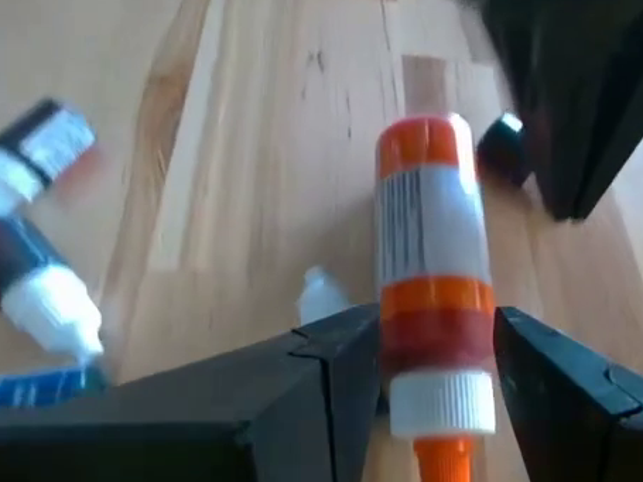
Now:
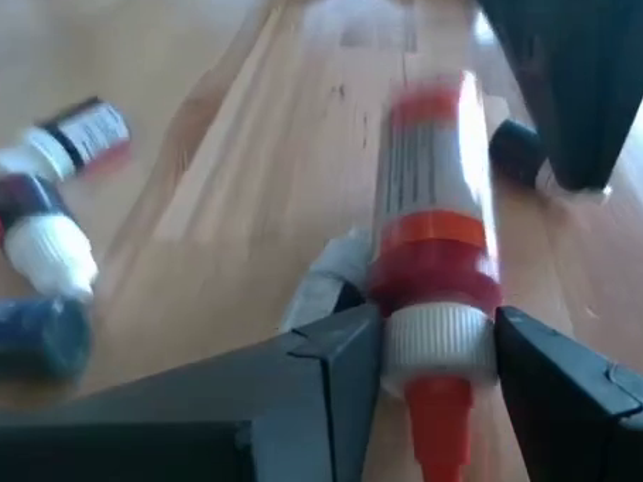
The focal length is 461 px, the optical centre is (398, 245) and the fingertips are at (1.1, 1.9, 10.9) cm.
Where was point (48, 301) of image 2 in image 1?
[71, 379]
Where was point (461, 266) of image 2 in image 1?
[457, 334]
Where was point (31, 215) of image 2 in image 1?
[25, 274]
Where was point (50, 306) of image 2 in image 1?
[76, 385]
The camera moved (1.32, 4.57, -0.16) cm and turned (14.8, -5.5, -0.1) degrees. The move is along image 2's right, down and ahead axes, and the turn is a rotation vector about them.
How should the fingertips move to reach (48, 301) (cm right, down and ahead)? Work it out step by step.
In image 1: (71, 379)
Lens distortion: small
Without the rotation = (71, 379) rotated by (-14.8, 5.5, 0.1) degrees = (101, 507)
Shift in y = 507 - 301 = 206 px
Pixels from centre = 507 - 245 = 262 px
Depth = (focal length * move down - pixels from centre * move ahead) / shift = (461 * 4.57 - 262 * (-0.16)) / 206 = (2106.77 - (-41.92)) / 206 = 2148.69 / 206 = 10.4 cm
Right of the camera = (x - centre x) * depth / focal length = (48 - 398) * 10.4 / 461 = -7.9 cm
Down from the camera = (y - centre y) * depth / focal length = (301 - 245) * 10.4 / 461 = 1.3 cm
From the fingertips = (right, down, depth) - fingertips = (-7.9, 1.3, 10.4) - (1.1, 1.9, 10.9) = (-9.0, -0.6, -0.5) cm
If I closed now, would that point be between the fingertips? no
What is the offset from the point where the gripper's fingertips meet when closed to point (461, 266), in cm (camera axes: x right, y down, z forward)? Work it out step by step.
In image 1: (457, 334)
Lens distortion: small
Without the rotation = (457, 334) rotated by (-14.8, 5.5, 0.1) degrees = (510, 470)
Shift in y = 470 - 266 = 204 px
Pixels from centre = 470 - 245 = 225 px
Depth = (focal length * move down - pixels from centre * move ahead) / shift = (461 * 4.57 - 225 * (-0.16)) / 204 = (2106.77 - (-36)) / 204 = 2142.77 / 204 = 10.5 cm
Right of the camera = (x - centre x) * depth / focal length = (461 - 398) * 10.5 / 461 = 1.4 cm
Down from the camera = (y - centre y) * depth / focal length = (266 - 245) * 10.5 / 461 = 0.5 cm
From the fingertips = (right, down, depth) - fingertips = (1.4, 0.5, 10.5) - (1.1, 1.9, 10.9) = (0.3, -1.4, -0.4) cm
If I closed now, would that point be between the fingertips? maybe
